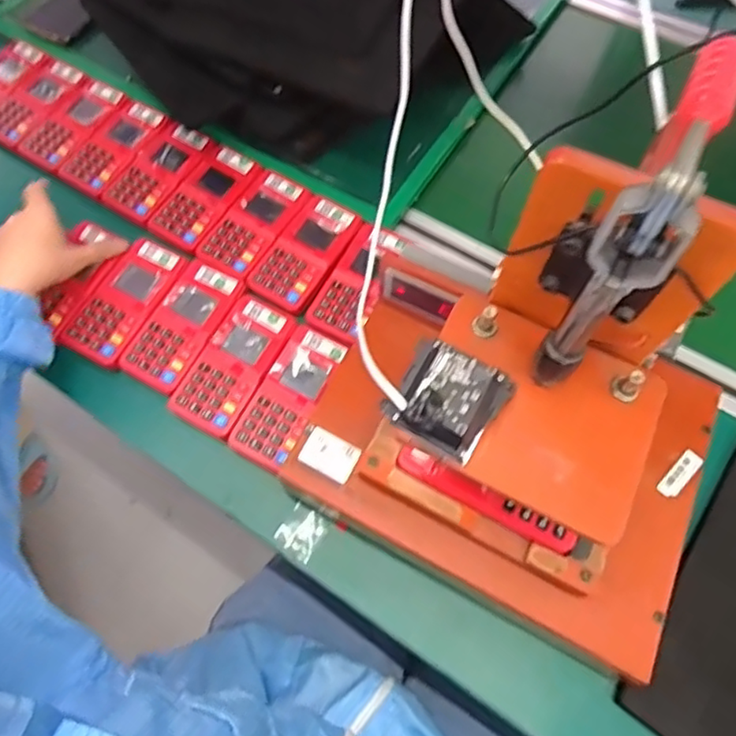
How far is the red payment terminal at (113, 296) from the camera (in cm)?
56.8
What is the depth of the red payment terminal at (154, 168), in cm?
64.0
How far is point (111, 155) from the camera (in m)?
0.65
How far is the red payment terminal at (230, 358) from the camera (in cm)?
54.1
